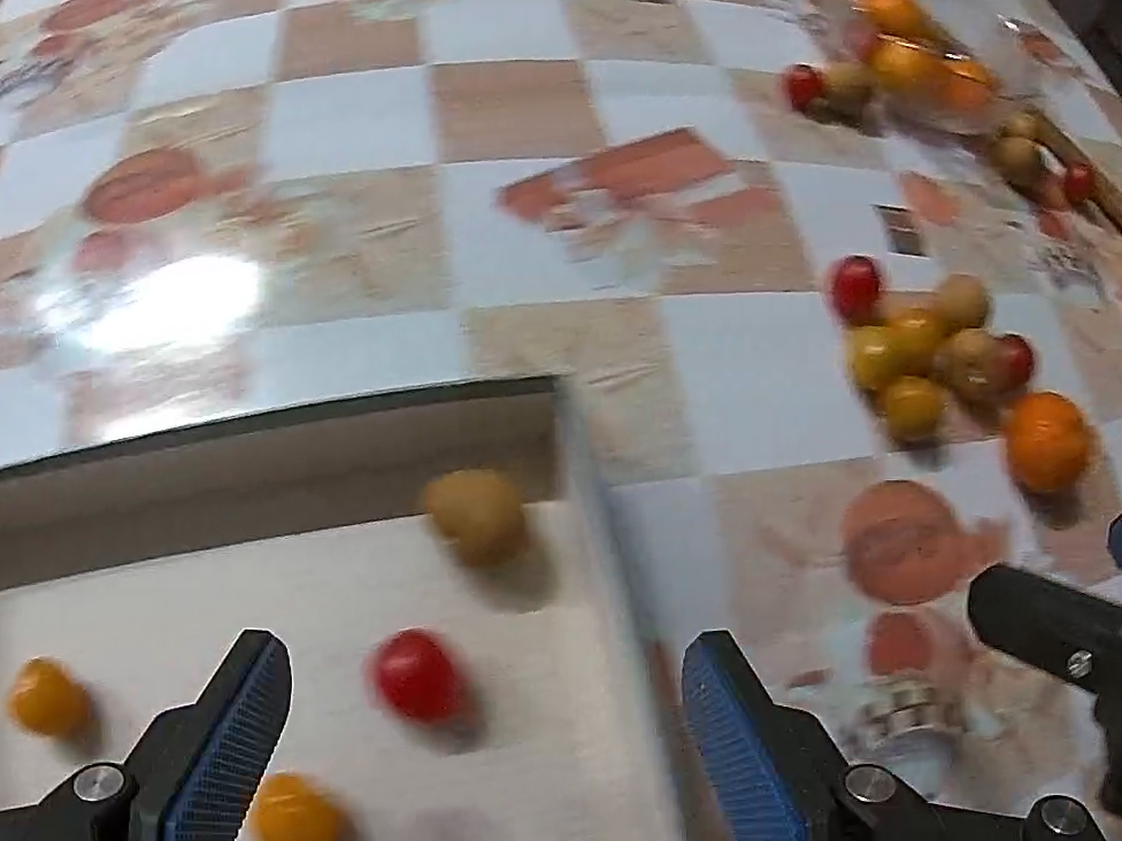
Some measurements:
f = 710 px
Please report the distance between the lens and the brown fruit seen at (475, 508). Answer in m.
0.174 m or so.
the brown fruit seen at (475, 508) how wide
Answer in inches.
0.9 in or so.
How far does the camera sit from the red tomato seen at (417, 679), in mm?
158 mm or so.
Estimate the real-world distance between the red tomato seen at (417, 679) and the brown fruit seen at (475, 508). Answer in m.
About 0.044 m apart.
